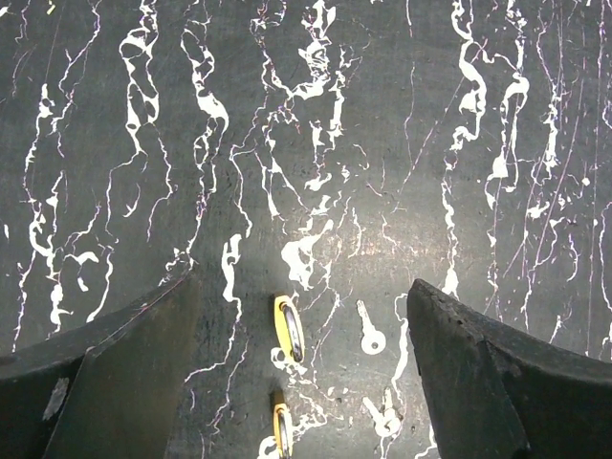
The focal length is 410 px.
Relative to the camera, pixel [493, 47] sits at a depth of 14.2 in.
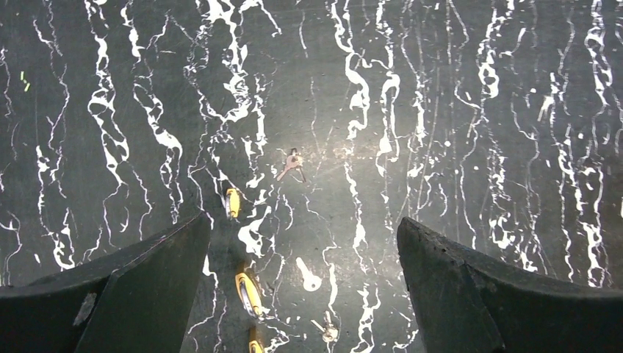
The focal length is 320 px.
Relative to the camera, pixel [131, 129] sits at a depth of 13.3 in.
